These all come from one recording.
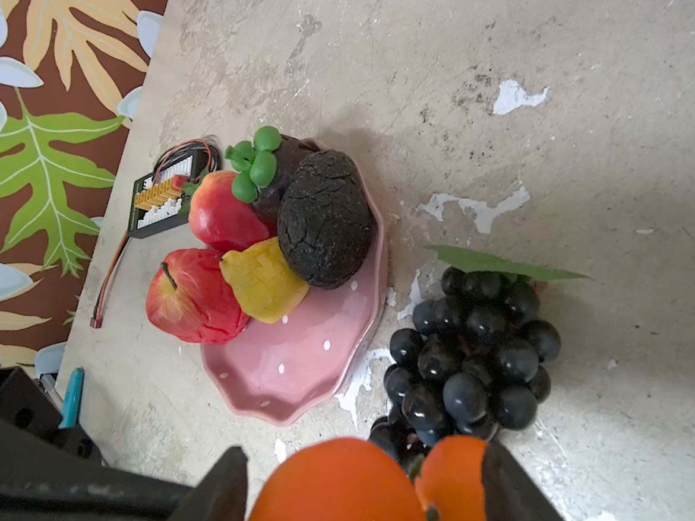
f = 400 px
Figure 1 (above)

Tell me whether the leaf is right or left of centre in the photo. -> right
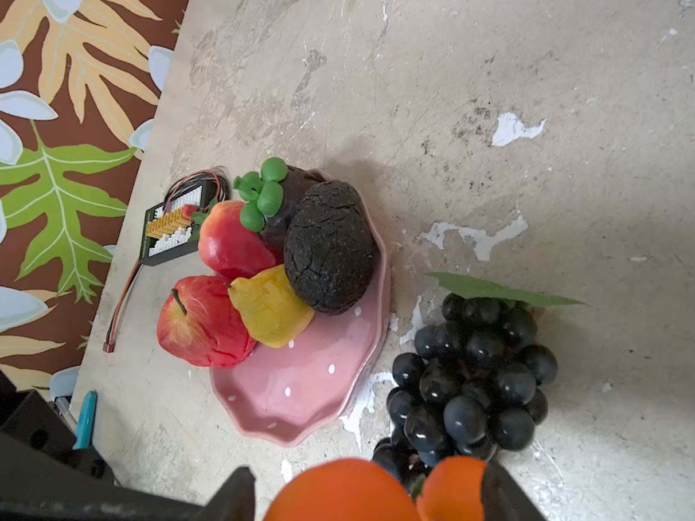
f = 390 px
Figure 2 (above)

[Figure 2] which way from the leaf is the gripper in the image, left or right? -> left
